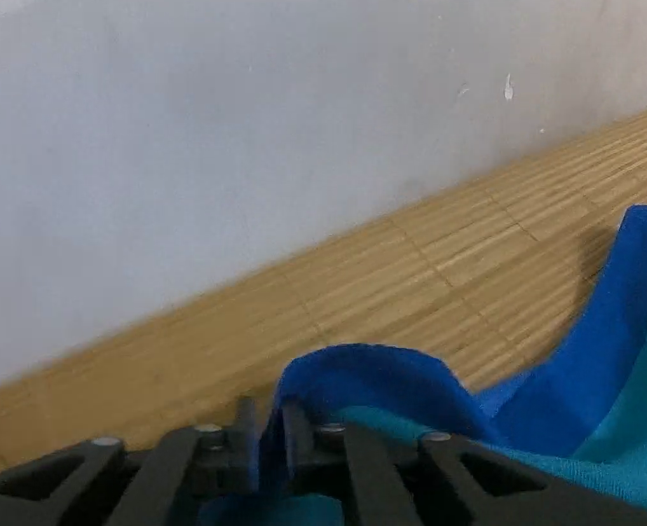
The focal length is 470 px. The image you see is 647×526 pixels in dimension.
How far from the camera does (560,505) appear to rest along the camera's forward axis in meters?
0.06

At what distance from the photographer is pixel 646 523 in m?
0.06

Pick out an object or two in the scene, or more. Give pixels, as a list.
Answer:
- wall (191, 90)
- mat (191, 333)

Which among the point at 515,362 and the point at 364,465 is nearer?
the point at 364,465

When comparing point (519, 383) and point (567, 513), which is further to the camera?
point (519, 383)

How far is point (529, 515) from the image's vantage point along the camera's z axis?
61 mm

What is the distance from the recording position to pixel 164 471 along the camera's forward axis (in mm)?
75

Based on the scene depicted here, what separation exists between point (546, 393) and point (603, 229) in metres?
0.16

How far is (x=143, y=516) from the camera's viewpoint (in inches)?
2.35

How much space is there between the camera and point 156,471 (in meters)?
0.07

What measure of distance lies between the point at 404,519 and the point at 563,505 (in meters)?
0.03

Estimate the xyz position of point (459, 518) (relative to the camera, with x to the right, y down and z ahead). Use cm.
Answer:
(2.3, 4.0, 6.6)

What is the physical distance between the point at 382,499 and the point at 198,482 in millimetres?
39

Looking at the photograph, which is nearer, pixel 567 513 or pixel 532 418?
pixel 567 513

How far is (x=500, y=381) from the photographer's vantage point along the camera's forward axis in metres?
0.21

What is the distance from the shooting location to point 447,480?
74mm

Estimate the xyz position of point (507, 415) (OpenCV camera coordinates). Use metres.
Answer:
(0.086, 0.066, 0.196)
